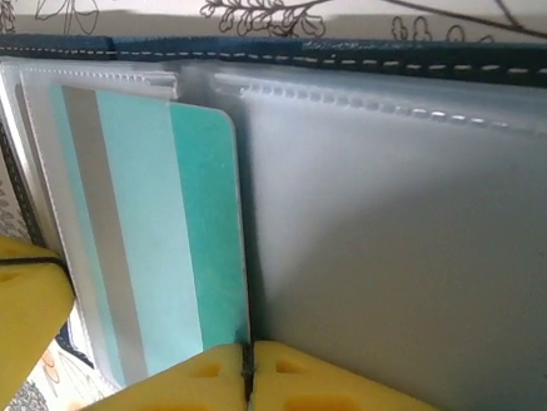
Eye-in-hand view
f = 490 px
Measured in the wrist cam image, the card holder located at 442,227's vertical distance from the end effector's aim line is 4.1 cm up.
To bring the tool in line with the card holder located at 442,227, nudge it right.
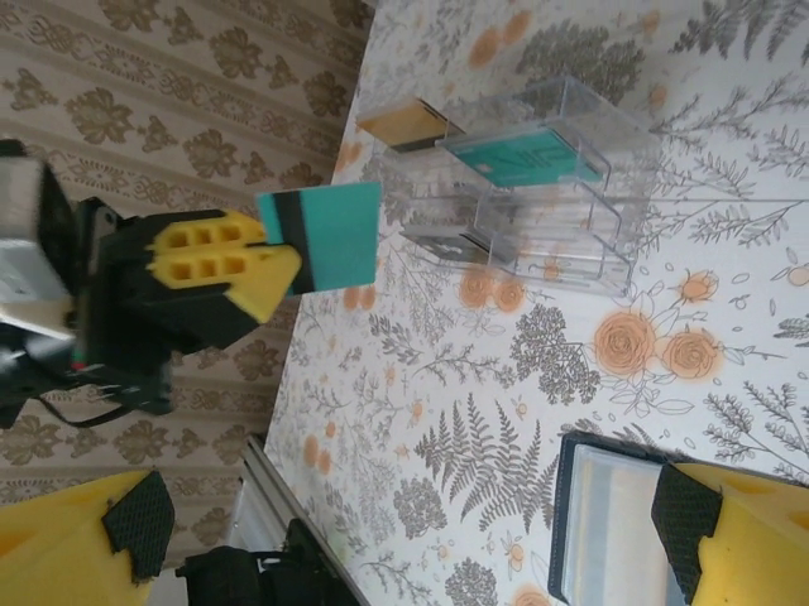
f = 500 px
Measured in the wrist cam image, the teal credit card located at 526,158's vertical distance from the end effector's aim line is 2.5 cm up.
To bring the tool in line with the teal credit card located at 526,158, nudge it right.
